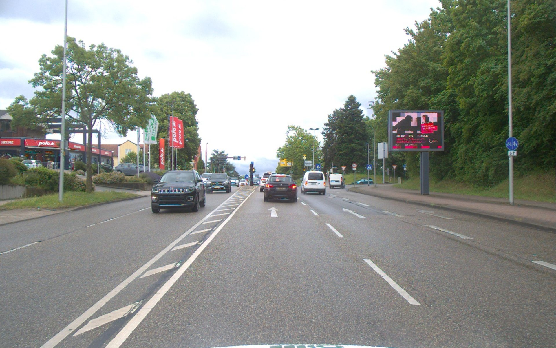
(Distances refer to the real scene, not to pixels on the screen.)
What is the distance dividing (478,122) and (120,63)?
26.2 meters

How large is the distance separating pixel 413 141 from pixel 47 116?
24017 millimetres

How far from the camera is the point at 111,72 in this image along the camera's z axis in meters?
27.0

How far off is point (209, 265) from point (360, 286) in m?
2.67

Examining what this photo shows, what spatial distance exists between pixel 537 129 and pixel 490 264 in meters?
18.4

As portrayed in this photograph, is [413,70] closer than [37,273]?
No

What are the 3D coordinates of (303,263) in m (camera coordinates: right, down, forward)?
(0.37, 1.52, 8.10)

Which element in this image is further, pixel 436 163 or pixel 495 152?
pixel 436 163

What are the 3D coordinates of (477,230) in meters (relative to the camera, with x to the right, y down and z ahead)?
(5.49, 1.59, 13.21)

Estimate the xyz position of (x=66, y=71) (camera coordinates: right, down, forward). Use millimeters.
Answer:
(-10589, -4674, 22945)

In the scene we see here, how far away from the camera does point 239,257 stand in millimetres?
8532

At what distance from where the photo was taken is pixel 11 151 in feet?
207

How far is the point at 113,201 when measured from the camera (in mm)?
27137

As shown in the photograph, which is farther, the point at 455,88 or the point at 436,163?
the point at 436,163

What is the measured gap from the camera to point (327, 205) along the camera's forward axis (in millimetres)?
23732

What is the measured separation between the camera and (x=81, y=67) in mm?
24230

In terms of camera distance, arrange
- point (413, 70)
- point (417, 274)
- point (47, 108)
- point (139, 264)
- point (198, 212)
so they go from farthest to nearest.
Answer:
point (413, 70), point (47, 108), point (198, 212), point (139, 264), point (417, 274)

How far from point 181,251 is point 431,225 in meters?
8.61

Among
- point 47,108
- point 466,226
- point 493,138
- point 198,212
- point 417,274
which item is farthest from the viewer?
point 493,138

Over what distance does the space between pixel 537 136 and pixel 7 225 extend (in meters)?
26.4

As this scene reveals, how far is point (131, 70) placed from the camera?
84.9 ft

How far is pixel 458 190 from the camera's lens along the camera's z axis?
113 feet

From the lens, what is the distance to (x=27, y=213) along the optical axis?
778 inches
